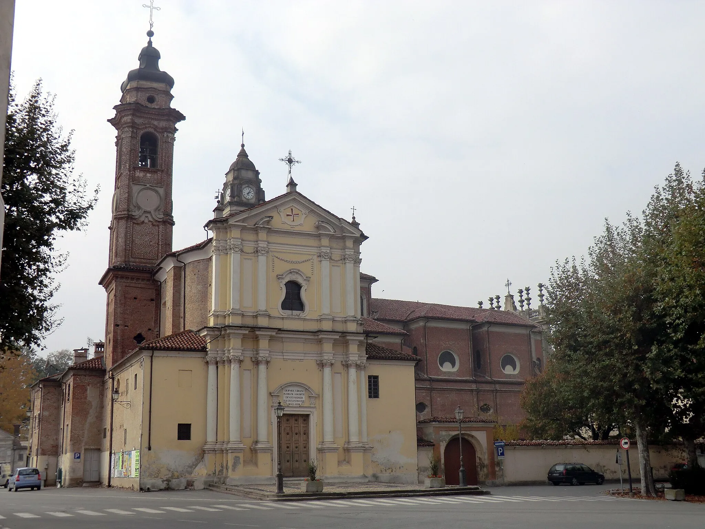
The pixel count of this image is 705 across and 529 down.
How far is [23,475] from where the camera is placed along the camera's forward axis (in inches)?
1497

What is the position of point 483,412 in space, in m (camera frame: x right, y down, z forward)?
(9.38, 10.59, 52.41)

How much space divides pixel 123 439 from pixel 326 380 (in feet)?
33.5

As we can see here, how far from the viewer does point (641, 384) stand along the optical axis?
27.3 m

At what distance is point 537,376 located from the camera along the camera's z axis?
48.4m

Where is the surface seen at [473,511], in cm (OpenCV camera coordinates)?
(331, 675, 1992)

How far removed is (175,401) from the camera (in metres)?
33.1

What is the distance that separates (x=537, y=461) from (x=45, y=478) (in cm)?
2843

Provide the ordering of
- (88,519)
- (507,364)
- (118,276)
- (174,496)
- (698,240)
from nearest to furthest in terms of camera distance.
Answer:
(88,519), (698,240), (174,496), (118,276), (507,364)

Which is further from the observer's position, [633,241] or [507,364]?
[507,364]

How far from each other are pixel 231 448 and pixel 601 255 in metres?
18.2

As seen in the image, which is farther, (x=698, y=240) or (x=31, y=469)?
(x=31, y=469)

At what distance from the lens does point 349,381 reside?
118 feet

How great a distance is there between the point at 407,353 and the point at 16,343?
28.8 meters

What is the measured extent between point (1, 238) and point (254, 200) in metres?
50.4

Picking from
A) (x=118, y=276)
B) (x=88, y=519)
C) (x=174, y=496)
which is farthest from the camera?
(x=118, y=276)

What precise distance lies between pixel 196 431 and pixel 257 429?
9.12 feet

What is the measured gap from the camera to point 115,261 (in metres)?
42.5

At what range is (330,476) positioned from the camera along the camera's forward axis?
3403 centimetres

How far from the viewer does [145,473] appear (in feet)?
103

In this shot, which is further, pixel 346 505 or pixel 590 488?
pixel 590 488

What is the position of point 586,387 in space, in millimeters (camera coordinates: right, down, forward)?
(9044, 4764, 28172)

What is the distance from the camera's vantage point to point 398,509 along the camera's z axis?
21.3 meters
